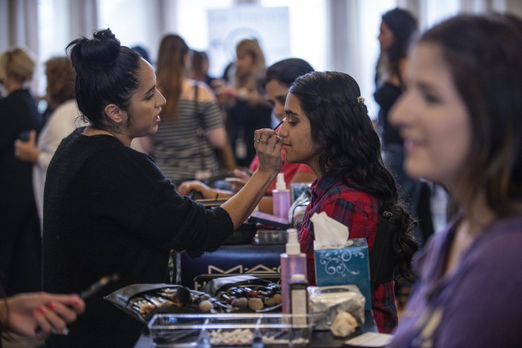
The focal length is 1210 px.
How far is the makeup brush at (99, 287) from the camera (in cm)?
213.0
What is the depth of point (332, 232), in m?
2.328
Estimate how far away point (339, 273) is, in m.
2.319
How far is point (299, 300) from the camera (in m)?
2.224
